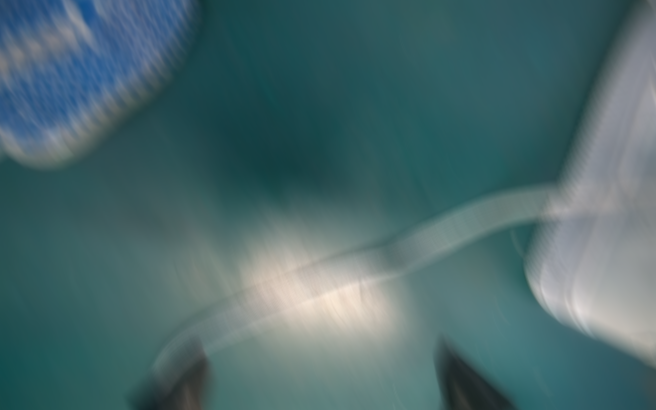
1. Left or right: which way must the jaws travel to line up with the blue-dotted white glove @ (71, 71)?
Relative to the end effector, the blue-dotted white glove @ (71, 71) falls on the left.
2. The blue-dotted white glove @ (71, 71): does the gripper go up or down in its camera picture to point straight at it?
As shown by the wrist cam, the gripper reaches the blue-dotted white glove @ (71, 71) in aim by moving up.
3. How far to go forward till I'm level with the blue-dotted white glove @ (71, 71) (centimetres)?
Moving straight along its axis, the tool tip reaches the level of the blue-dotted white glove @ (71, 71) after 5.9 cm.
